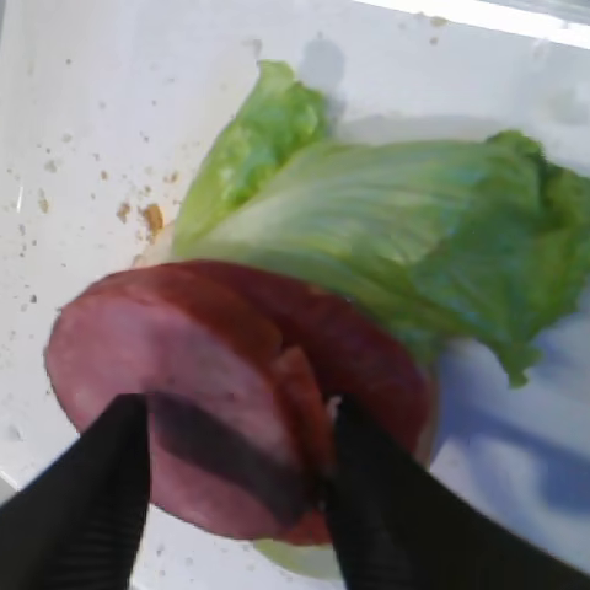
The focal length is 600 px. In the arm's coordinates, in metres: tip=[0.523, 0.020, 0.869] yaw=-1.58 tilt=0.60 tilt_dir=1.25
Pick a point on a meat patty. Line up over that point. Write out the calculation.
Meat patty: at (161, 382)
Where the gripper would land: (236, 442)
Error right in the image ~ -0.008 m
Error up in the image ~ 0.015 m
Image right, in the arm's axes = (cos(yaw), sin(yaw)) = (cos(-1.58), sin(-1.58)) = (-0.009, -1.000)
Image up, in the arm's axes = (-sin(yaw), cos(yaw)) = (1.000, -0.009)
Move = error right * image right + error up * image up = -0.008 * (-0.009, -1.000) + 0.015 * (1.000, -0.009) = (0.015, 0.008) m
Target = tip + move = (0.523, 0.020) + (0.015, 0.008) = (0.538, 0.028) m
Distance to move = sqrt(0.015**2 + 0.008**2) = 0.017 m
Already lined up (within 0.02 m)? 0.017 < 0.02, so yes
